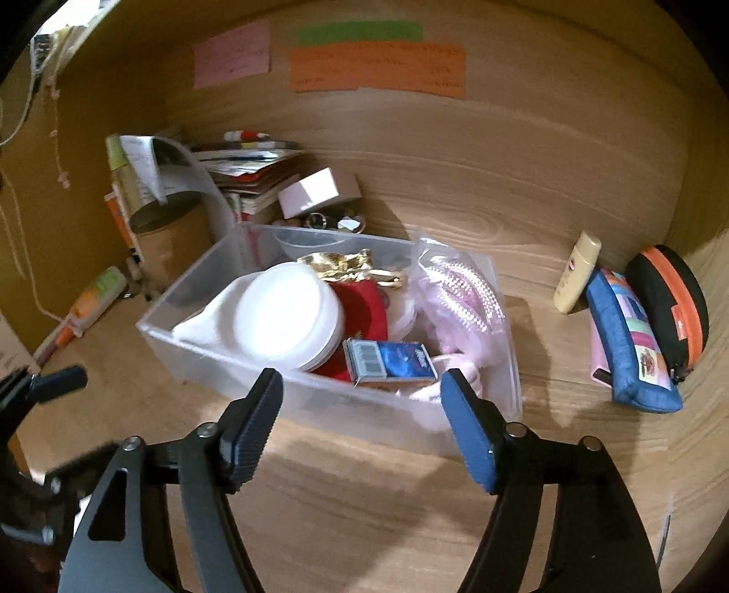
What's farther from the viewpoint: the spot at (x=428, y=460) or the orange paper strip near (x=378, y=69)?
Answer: The orange paper strip near (x=378, y=69) sits farther back.
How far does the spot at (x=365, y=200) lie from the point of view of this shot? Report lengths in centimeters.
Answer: The spot at (x=365, y=200) sits about 34.1 cm away.
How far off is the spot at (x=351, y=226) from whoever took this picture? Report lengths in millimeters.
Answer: 300 mm from the camera.
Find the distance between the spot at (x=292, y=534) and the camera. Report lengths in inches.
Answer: 5.1 in, roughly.
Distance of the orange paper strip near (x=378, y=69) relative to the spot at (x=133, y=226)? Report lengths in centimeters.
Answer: Around 31.2 cm.
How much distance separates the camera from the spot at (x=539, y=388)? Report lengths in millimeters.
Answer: 212 mm.
